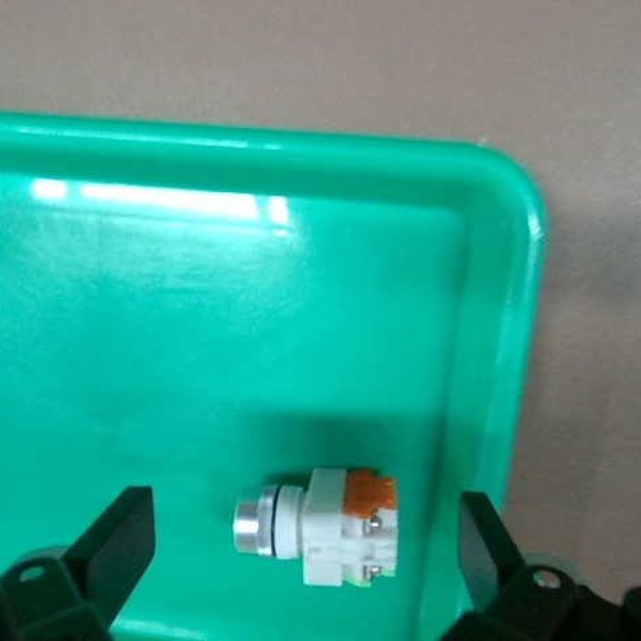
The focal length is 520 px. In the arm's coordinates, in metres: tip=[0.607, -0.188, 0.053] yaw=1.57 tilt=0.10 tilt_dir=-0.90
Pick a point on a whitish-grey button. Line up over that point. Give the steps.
Whitish-grey button: pixel (323, 525)
Where the gripper would land: (325, 452)
Gap right in the image ~ 0.002 m
Gap up in the image ~ -0.014 m
Image right, in the arm's axes = (cos(yaw), sin(yaw)) = (cos(1.57), sin(1.57)) = (0.001, 1.000)
Image up, in the arm's axes = (-sin(yaw), cos(yaw)) = (-1.000, 0.001)
Move = gap right * image right + gap up * image up = 0.002 * (0.001, 1.000) + (-0.014) * (-1.000, 0.001) = (0.014, 0.002) m
Target = tip + move = (0.607, -0.188) + (0.014, 0.002) = (0.621, -0.186) m
Length of the move = sqrt(0.014**2 + 0.002**2) = 0.014 m
Already lined up (within 0.02 m)? 0.014 < 0.02, so yes
